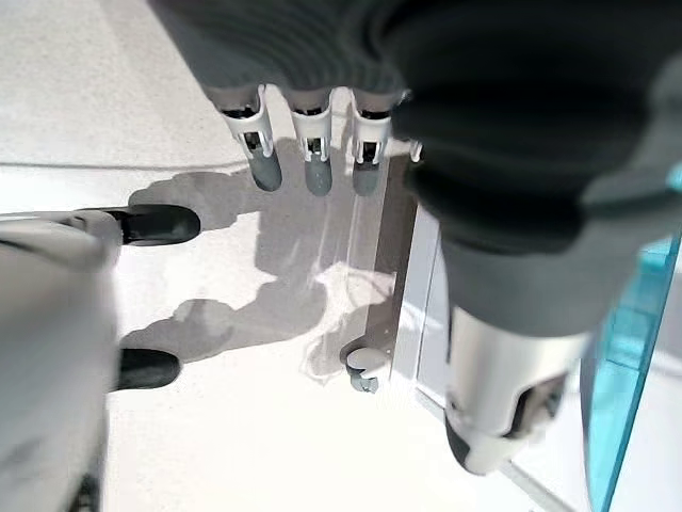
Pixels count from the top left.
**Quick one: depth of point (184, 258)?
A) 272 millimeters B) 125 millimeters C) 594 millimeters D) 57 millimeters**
C)

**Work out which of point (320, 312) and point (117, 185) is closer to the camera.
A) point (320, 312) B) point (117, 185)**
B)

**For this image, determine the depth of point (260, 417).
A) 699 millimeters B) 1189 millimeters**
A)

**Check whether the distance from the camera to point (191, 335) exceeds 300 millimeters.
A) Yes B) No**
A)

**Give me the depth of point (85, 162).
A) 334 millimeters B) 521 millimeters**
B)

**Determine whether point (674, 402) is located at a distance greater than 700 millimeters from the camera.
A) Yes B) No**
B)

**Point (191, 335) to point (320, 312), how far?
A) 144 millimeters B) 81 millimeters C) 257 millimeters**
C)

